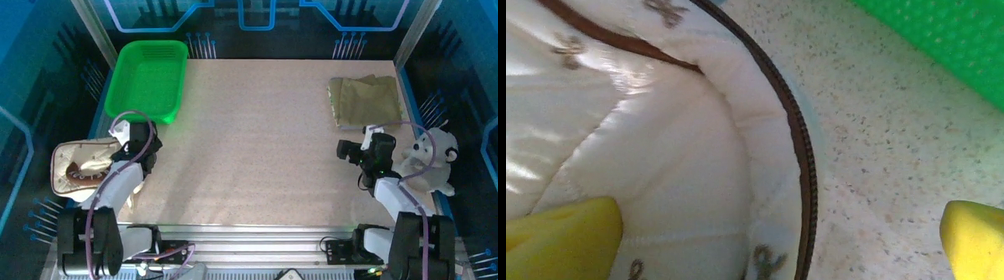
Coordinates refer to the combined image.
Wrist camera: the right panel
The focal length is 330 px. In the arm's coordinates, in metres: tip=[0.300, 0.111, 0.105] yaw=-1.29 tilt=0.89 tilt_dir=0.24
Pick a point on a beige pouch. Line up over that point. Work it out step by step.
Beige pouch: pixel (658, 176)
Spot straight below the gripper: (778, 218)
Offset right in the picture: about -0.033 m
Offset up in the picture: about 0.011 m
Picture right, in the arm's axes = (cos(yaw), sin(yaw)) = (cos(-1.29), sin(-1.29)) = (0.277, -0.961)
Picture up, in the arm's axes = (-sin(yaw), cos(yaw)) = (0.961, 0.277)
Move = offset right * picture right + offset up * picture up = -0.033 * (0.277, -0.961) + 0.011 * (0.961, 0.277) = (0.001, 0.035) m
New position = tip + move = (0.300, 0.111) + (0.001, 0.035) = (0.301, 0.146) m
Distance to move = sqrt(0.001^2 + 0.035^2) = 0.035 m
Already lined up (within 0.02 m)? 0.035 >= 0.02, so no
